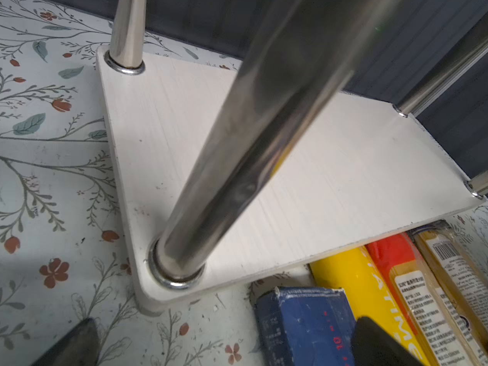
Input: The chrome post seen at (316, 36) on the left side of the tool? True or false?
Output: false
